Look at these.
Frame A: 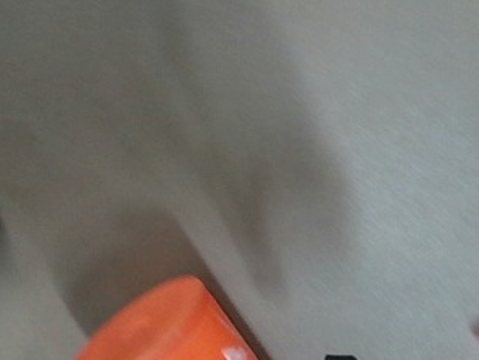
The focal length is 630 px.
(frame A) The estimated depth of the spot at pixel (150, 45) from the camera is 0.178 metres.
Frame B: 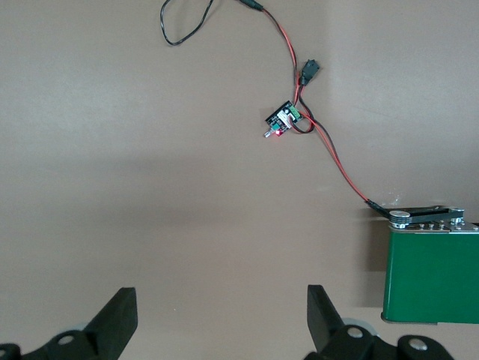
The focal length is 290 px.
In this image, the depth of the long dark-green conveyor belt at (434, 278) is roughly 0.444 metres.
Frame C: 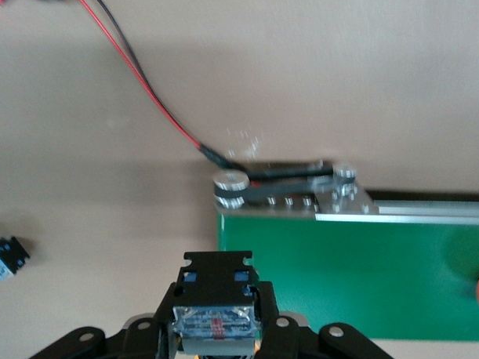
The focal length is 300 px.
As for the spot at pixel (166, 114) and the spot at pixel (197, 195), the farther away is the spot at pixel (197, 195).
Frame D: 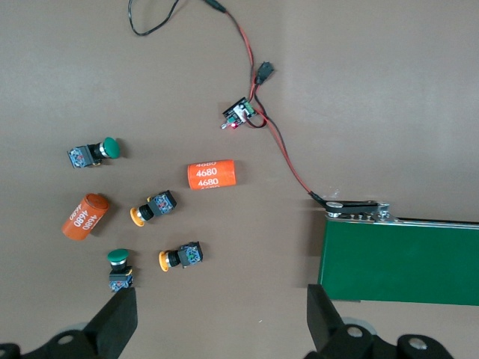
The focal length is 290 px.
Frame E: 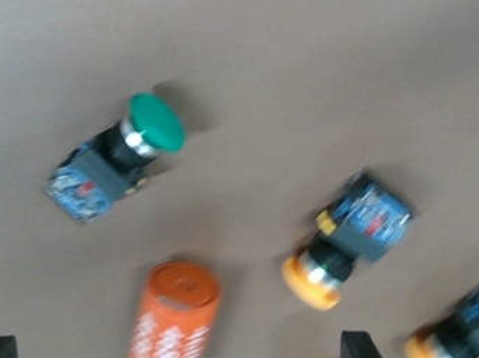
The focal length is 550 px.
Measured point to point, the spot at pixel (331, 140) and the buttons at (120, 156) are 0.121 metres apart.
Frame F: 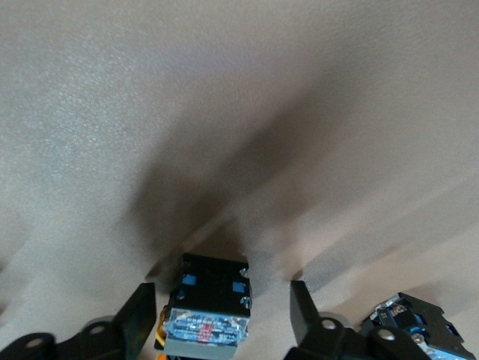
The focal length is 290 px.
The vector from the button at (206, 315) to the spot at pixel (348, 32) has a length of 0.113 metres.
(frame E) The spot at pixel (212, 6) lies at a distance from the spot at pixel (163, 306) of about 0.173 metres.
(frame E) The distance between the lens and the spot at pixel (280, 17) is 0.291 metres.
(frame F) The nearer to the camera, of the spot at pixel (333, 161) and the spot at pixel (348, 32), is the spot at pixel (348, 32).
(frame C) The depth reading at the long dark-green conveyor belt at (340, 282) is 0.278 metres.
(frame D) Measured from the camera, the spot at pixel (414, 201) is 0.560 metres away.
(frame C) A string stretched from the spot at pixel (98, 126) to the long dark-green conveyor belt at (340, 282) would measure 0.266 metres.
